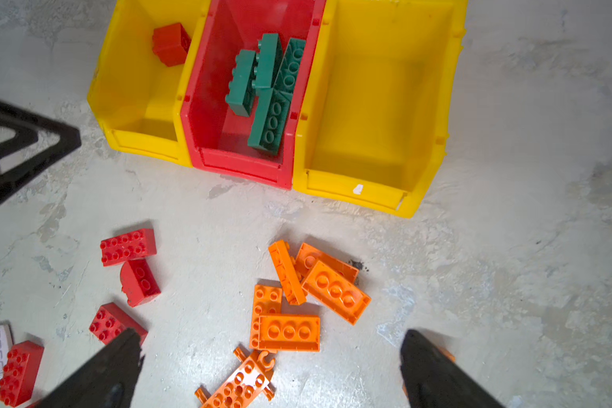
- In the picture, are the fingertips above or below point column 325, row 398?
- Above.
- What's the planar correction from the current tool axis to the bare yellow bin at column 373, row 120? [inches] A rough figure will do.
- Right 5 in; up 1 in.
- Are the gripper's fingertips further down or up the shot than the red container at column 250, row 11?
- Down.
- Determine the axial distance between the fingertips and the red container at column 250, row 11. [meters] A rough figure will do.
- 0.29 m.
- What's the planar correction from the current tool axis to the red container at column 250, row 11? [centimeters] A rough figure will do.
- Left 2 cm; up 13 cm.
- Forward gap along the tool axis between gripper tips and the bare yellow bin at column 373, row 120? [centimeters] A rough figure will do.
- 25 cm.
